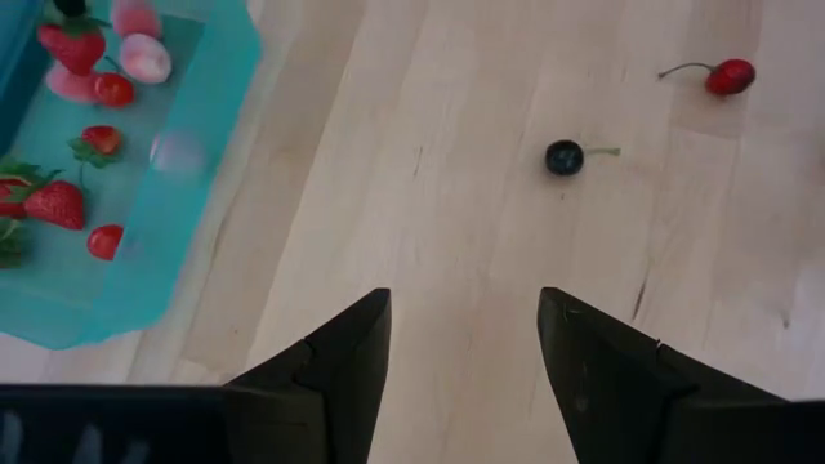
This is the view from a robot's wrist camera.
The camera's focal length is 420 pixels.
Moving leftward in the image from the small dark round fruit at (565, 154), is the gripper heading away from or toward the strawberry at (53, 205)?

toward

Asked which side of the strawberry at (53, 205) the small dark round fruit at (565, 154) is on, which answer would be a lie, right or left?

left

